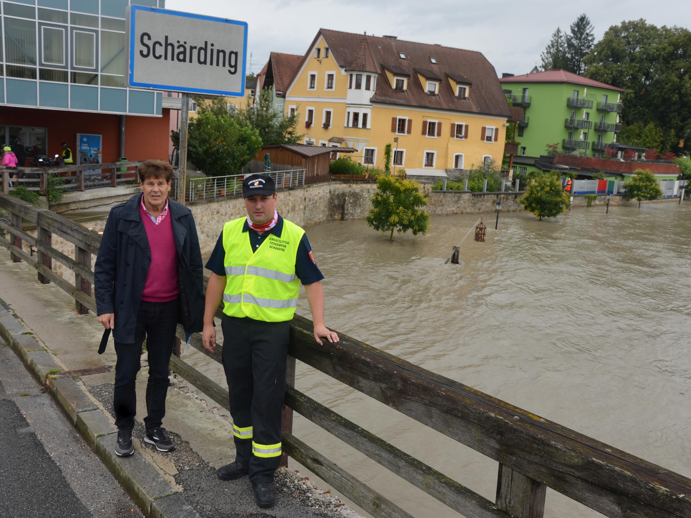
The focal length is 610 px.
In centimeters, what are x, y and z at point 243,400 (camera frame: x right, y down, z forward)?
(-57, 79, 345)

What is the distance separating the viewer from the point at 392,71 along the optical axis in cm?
4411

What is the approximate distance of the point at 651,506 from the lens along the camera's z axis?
78.3 inches

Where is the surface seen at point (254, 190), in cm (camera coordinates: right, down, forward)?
(-49, -37, 330)

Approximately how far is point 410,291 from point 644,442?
37.2 ft

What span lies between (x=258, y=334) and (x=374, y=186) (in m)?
34.1

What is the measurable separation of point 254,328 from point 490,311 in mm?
18343

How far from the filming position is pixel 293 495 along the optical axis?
3.39m

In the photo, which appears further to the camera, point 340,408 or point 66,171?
point 66,171

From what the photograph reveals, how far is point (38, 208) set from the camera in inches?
307

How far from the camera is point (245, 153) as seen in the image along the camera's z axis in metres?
28.2

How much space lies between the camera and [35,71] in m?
20.8

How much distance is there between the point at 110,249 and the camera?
12.0 feet

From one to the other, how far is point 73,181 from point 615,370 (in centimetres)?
1699

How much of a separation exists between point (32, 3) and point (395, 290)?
15.4 meters

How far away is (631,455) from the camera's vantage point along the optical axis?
2103 mm

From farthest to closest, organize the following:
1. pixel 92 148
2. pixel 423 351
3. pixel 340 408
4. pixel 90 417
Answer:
1. pixel 92 148
2. pixel 423 351
3. pixel 340 408
4. pixel 90 417

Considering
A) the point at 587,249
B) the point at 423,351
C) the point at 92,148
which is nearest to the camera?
the point at 423,351

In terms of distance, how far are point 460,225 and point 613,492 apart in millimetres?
36602

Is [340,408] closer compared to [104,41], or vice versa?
[340,408]

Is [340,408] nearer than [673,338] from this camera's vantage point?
Yes

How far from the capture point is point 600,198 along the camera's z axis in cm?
5401

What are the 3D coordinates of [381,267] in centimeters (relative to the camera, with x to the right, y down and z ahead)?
(151, 35, 2575)
